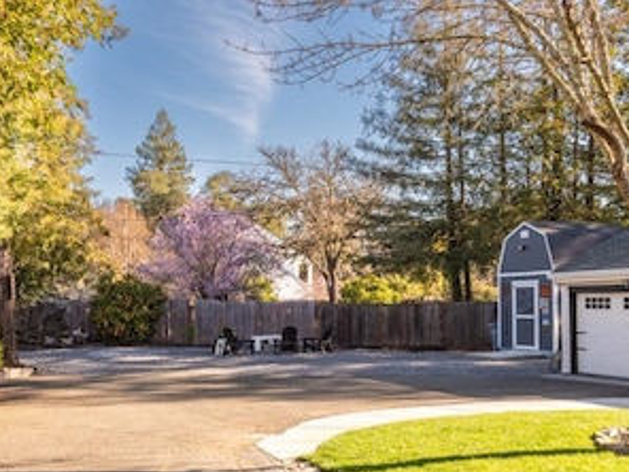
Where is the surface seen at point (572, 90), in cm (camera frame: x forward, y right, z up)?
(815, 264, 149)

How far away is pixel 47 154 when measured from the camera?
18.8 m

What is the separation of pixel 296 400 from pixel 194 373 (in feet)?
21.9

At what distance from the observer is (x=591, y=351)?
709 inches

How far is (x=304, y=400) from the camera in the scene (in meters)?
13.9

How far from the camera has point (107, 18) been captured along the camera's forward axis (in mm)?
8036

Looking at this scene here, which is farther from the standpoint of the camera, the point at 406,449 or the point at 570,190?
the point at 570,190

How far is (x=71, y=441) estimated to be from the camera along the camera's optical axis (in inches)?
388

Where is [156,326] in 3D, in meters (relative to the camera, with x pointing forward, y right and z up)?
(32.63, -6.13, -3.62)

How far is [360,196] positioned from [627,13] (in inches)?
1029

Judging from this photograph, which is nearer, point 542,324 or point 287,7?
point 287,7

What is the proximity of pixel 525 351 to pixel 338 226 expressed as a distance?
12.6 m

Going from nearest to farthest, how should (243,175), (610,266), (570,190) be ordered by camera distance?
(610,266) < (570,190) < (243,175)

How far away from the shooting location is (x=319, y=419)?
11.4m

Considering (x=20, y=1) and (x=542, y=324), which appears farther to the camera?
(x=542, y=324)

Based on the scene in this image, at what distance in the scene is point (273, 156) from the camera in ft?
120

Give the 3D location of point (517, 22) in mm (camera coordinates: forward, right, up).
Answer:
(8175, 2055, 2141)

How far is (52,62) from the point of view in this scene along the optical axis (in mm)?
8291

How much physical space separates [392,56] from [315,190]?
27.6 m

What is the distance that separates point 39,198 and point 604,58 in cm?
1533

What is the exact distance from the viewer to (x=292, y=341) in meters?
28.0

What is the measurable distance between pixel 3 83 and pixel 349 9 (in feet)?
11.0

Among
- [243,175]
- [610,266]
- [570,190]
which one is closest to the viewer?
[610,266]
